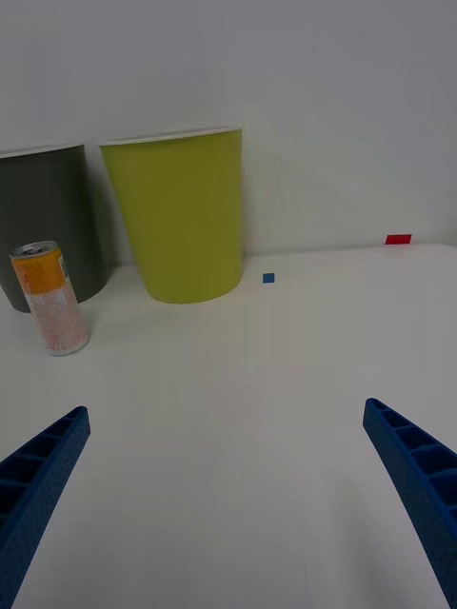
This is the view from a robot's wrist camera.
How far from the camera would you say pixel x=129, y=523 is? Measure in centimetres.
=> 26 cm
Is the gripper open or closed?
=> The gripper is open, with its two fingers spread wide apart.
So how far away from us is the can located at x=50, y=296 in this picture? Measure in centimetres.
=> 42 cm
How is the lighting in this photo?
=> The lighting is rather dim, so the white surface and wall look grayish.
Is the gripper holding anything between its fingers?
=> No, nothing is held.
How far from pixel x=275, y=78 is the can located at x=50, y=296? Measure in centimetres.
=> 45 cm
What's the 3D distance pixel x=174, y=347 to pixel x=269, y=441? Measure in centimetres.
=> 18 cm
